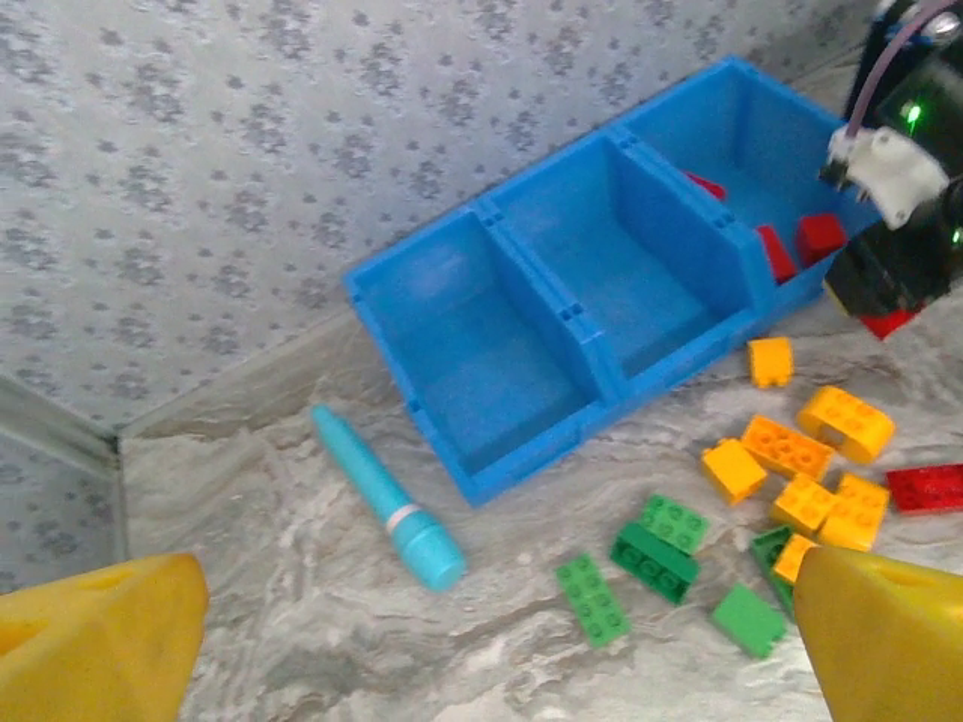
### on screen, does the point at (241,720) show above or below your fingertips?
In the shot, the point at (241,720) is below the fingertips.

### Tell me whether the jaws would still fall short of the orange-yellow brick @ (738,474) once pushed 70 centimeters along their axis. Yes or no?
No.

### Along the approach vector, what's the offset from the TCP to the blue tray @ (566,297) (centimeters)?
Still 39.8 centimeters.

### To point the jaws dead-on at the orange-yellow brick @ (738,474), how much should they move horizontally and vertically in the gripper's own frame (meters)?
You'd move 0.191 meters to the right and 0.208 meters down.

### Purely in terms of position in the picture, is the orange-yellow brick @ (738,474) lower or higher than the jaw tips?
In the picture, the orange-yellow brick @ (738,474) appears higher than the jaw tips.

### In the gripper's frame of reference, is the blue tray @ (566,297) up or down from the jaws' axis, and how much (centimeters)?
The up/down offset of the blue tray @ (566,297) from the tool axis, in the gripper's own frame, is 9.1 centimeters down.

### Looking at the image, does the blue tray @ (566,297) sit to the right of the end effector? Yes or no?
Yes.

